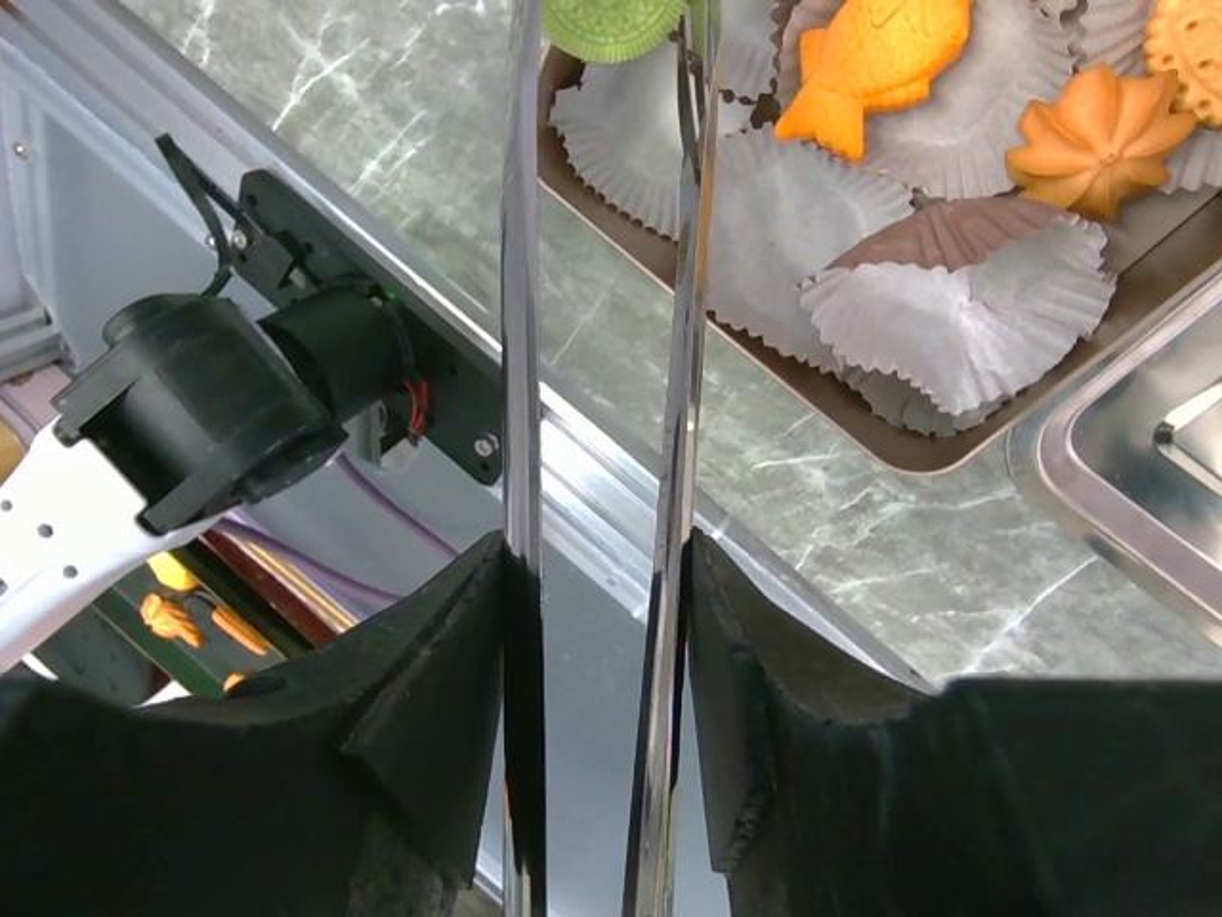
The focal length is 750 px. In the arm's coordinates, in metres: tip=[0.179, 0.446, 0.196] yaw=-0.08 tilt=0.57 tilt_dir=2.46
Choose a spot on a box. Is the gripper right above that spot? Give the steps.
Box: pixel (1169, 237)
Spot straight below the gripper: (836, 277)
Error right in the image ≈ 0.098 m
Error up in the image ≈ 0.029 m
Image right, in the arm's axes = (cos(yaw), sin(yaw)) = (cos(-0.08), sin(-0.08)) = (0.997, -0.080)
Image up, in the arm's axes = (-sin(yaw), cos(yaw)) = (0.080, 0.997)
Move = error right · image right + error up · image up = 0.098 · (0.997, -0.080) + 0.029 · (0.080, 0.997) = (0.100, 0.021) m
Target = tip + move = (0.179, 0.446) + (0.100, 0.021) = (0.279, 0.467) m
Length of the move = √(0.100² + 0.021²) = 0.102 m
Lined up (within 0.02 m)? 0.102 ≥ 0.02, so no
